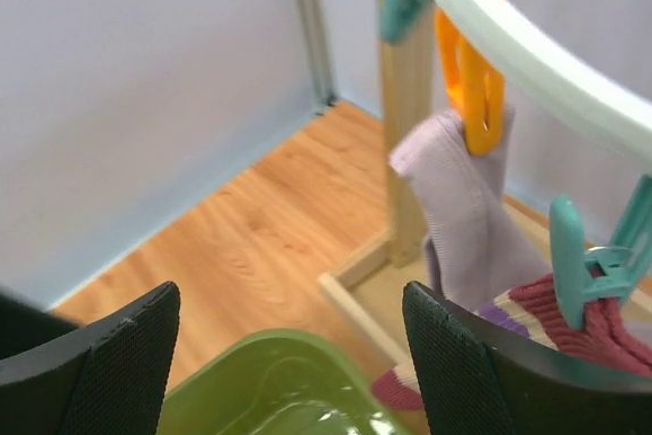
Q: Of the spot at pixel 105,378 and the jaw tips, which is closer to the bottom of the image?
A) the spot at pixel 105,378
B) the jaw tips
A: A) the spot at pixel 105,378
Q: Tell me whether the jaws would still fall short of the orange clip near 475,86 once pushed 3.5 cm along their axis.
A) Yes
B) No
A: A) Yes
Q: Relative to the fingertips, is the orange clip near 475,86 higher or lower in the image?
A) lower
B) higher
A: B) higher
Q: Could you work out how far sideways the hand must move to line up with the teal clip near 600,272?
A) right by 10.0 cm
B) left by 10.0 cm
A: A) right by 10.0 cm
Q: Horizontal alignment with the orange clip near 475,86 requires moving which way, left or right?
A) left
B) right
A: B) right
